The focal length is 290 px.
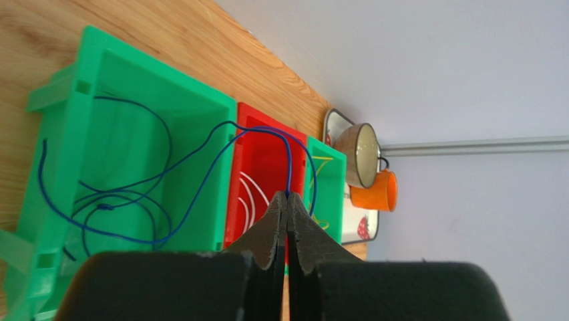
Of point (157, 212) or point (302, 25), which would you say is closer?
point (157, 212)

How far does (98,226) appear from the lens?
225mm

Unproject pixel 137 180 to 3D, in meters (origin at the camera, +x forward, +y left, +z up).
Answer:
(0.251, 0.133, -0.015)

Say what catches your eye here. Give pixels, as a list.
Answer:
- thin blue cable [288,170]

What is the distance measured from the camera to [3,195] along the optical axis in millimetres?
182

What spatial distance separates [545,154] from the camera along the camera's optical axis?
0.656 metres

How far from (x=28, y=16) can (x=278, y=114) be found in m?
0.292

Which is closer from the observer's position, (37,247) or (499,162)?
(37,247)

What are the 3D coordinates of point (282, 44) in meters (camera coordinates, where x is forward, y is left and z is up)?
(0.406, 0.009, 0.167)

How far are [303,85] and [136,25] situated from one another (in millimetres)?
294

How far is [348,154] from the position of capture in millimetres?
528

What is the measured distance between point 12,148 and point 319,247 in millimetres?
219

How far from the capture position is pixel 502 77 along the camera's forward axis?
425 mm

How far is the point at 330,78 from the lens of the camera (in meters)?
0.485

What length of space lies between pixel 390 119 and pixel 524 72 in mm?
263

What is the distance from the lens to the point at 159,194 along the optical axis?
0.268 m

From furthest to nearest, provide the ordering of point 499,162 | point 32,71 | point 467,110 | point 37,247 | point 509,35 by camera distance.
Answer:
point 499,162 > point 467,110 > point 509,35 > point 32,71 > point 37,247

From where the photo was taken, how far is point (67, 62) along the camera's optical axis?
212 millimetres
